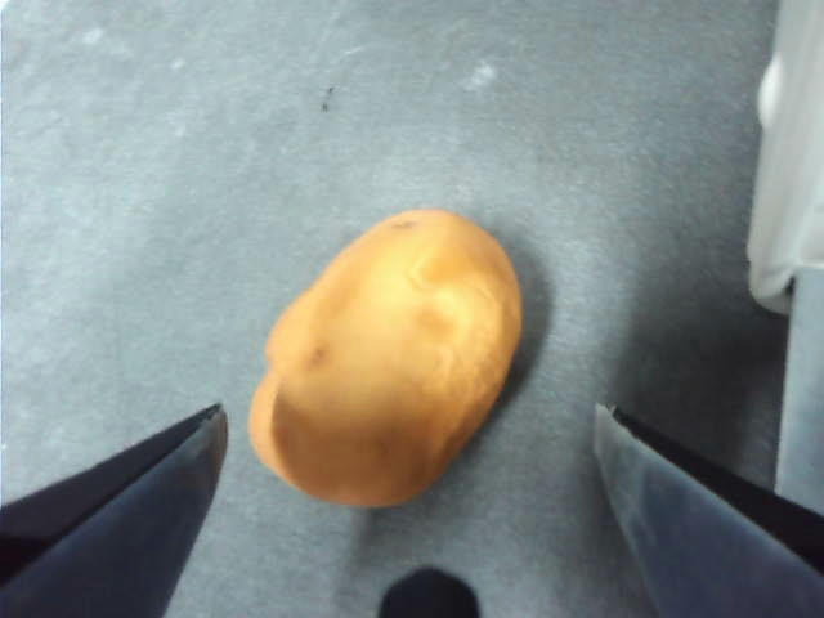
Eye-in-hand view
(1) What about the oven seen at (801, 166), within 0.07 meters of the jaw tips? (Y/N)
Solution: N.
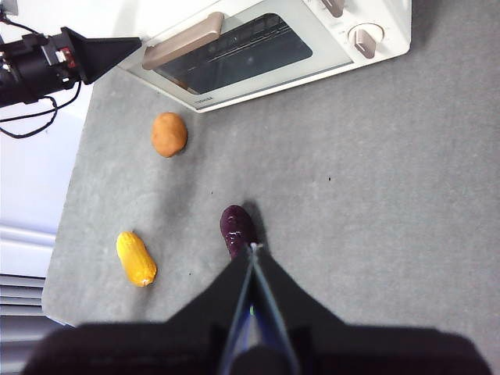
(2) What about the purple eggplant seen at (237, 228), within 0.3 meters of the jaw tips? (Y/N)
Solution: N.
